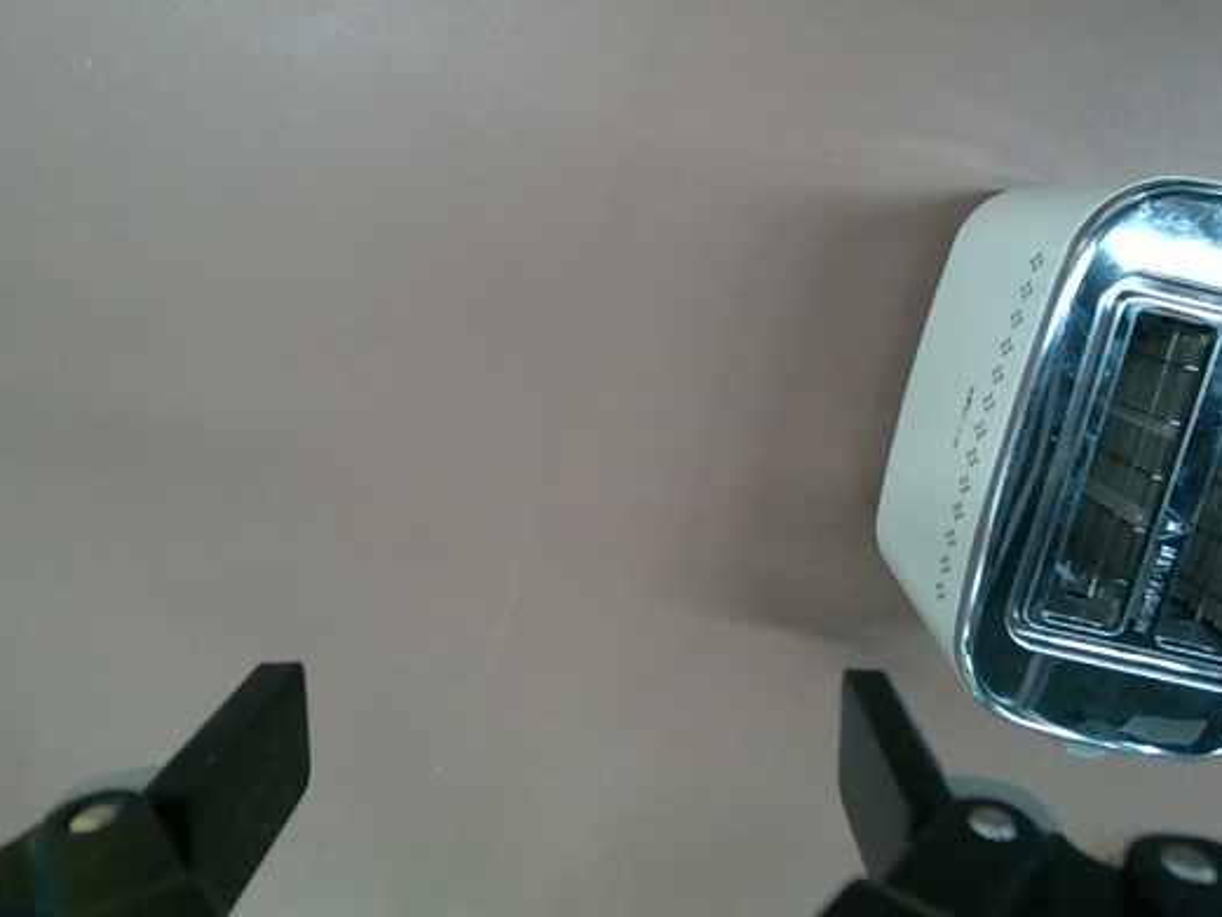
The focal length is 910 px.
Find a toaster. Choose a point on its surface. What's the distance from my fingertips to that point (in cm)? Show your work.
Where the fingertips would meet: at (581, 688), depth ≈ 16.4 cm
Toaster: at (1138, 442), depth ≈ 39.7 cm
Ahead = object depth - fingertip depth = 39.7 - 16.4 = 23.3 cm
Right of the fingertips ≈ 23.0 cm
Down from the fingertips ≈ -2.3 cm
Straight-line distance = √(ahead² + right² + down²) = √(23.3² + 23.0² + (-2.3)²) = 32.8 cm
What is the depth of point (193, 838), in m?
0.113
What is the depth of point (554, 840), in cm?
60.8
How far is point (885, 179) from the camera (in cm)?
53.8
